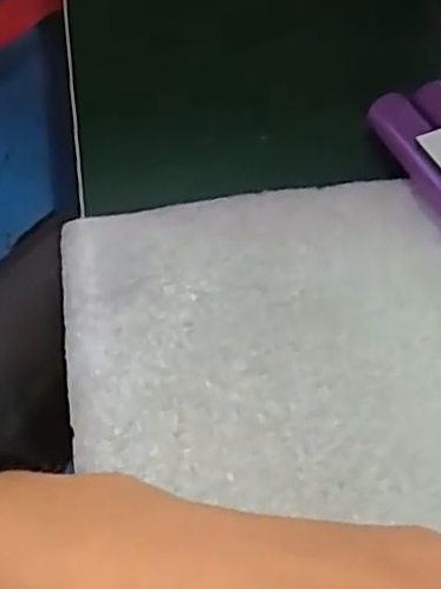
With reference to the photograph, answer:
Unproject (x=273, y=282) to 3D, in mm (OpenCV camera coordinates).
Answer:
(19, -5, 271)

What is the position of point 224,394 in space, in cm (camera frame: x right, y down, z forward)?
(0.1, 3.2, 25.6)

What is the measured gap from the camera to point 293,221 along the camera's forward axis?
28.1 centimetres

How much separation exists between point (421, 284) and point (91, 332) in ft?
0.381

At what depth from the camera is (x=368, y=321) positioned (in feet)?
0.875

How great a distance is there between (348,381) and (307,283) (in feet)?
0.119

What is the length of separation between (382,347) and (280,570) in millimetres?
104

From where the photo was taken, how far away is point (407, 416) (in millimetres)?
255

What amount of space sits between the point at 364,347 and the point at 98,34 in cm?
19.8

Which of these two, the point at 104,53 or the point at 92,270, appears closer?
the point at 92,270

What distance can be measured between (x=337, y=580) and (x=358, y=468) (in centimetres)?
7.4

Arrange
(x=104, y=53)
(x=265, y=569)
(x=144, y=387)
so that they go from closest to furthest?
1. (x=265, y=569)
2. (x=144, y=387)
3. (x=104, y=53)

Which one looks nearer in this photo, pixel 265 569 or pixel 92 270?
pixel 265 569

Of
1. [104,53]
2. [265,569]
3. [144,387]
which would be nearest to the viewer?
[265,569]

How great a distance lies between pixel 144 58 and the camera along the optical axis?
0.371m

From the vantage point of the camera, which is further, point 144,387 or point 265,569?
point 144,387

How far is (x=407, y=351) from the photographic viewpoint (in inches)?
10.39

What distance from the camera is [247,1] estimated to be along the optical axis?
0.365 metres

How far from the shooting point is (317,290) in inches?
10.62

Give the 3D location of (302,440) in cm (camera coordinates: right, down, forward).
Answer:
(2.6, 4.5, 25.1)

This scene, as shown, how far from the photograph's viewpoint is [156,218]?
286 millimetres

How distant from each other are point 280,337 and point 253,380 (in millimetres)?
17

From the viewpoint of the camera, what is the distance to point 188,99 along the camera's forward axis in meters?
0.396
